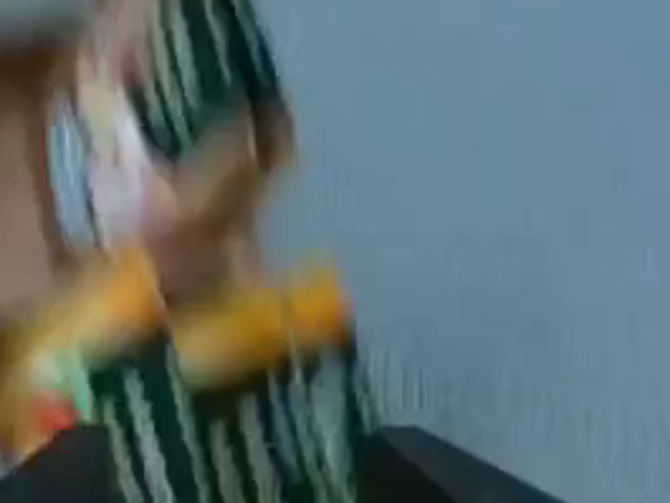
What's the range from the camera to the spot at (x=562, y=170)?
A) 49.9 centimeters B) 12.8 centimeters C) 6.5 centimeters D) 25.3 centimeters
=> D)
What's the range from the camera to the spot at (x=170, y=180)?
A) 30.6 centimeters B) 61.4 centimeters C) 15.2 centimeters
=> C)
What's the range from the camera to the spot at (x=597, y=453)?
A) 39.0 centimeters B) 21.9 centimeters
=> B)
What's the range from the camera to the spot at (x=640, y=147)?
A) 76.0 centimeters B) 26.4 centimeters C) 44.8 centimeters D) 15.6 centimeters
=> B)
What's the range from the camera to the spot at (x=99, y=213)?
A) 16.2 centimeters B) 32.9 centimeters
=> A)
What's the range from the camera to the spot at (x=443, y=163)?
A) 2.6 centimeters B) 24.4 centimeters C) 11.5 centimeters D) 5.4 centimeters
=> B)
